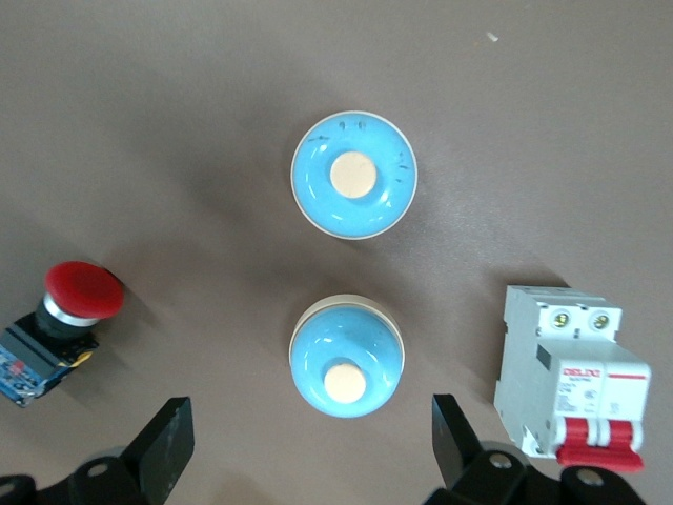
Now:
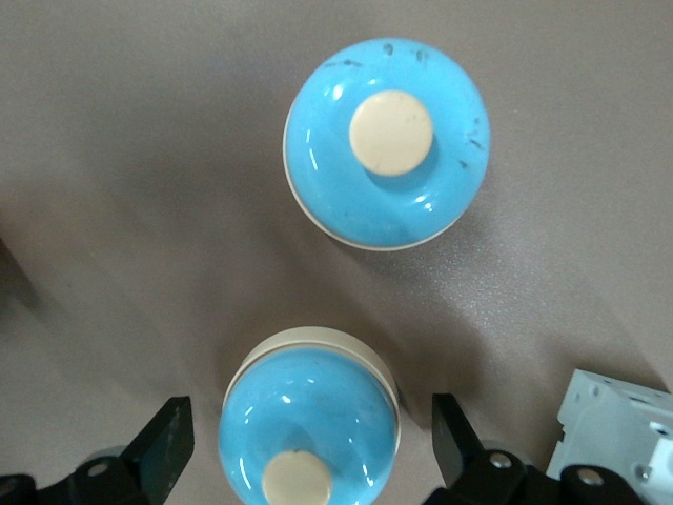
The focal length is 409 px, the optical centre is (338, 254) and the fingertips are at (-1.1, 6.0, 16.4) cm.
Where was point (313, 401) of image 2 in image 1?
[344, 335]
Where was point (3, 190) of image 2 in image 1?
[118, 252]
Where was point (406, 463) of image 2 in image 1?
[408, 372]
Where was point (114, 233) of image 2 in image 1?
[196, 263]
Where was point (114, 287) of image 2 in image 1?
[201, 298]
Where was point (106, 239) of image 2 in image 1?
[192, 268]
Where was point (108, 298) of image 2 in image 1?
[199, 306]
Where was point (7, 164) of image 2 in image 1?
[120, 234]
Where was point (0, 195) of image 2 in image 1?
[119, 255]
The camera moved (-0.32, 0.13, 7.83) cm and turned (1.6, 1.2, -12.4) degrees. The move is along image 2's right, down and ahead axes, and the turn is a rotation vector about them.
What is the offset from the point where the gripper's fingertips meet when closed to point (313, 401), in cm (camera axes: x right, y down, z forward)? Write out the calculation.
In image 1: (344, 335)
Lens distortion: small
With the camera's turn undone = (344, 335) rotated by (-1.6, -1.2, 12.4) degrees = (317, 345)
Shift in y = 345 - 401 = -56 px
Pixels from centre = 345 - 254 = 91 px
Depth = (focal length × move down - pixels from centre × move ahead) / shift = (409 × 0.13 - 91 × 7.83) / (-56) = (53.17 - 712.53) / (-56) = -659.36 / (-56) = 11.8 cm
Right of the camera = (x - centre x) × depth / focal length = (313 - 338) × 11.8 / 409 = -0.7 cm
Down from the camera = (y - centre y) × depth / focal length = (401 - 254) × 11.8 / 409 = 4.2 cm
From the fingertips = (right, down, depth) - fingertips = (-0.7, 4.2, 11.8) - (-1.1, 6.0, 16.4) = (0.4, -1.8, -4.6) cm
Would the fingertips close on that exact spot? no
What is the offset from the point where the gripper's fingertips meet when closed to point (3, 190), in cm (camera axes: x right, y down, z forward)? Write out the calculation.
In image 1: (118, 252)
Lens distortion: small
With the camera's turn undone = (118, 252) rotated by (-1.6, -1.2, 12.4) degrees = (112, 215)
Shift in x = 112 - 3 = 109 px
Pixels from centre = 112 - 338 = -226 px
Depth = (focal length × move right - pixels from centre × move ahead) / shift = (409 × (-0.32) - (-226) × 7.83) / 109 = (-130.88 - (-1769.58)) / 109 = 1638.7 / 109 = 15.0 cm
Right of the camera ≈ -12.5 cm
Down from the camera ≈ -2.4 cm
From the fingertips = (right, down, depth) - fingertips = (-12.5, -2.4, 15.0) - (-1.1, 6.0, 16.4) = (-11.4, -8.4, -1.4) cm
Would the fingertips close on that exact spot? no
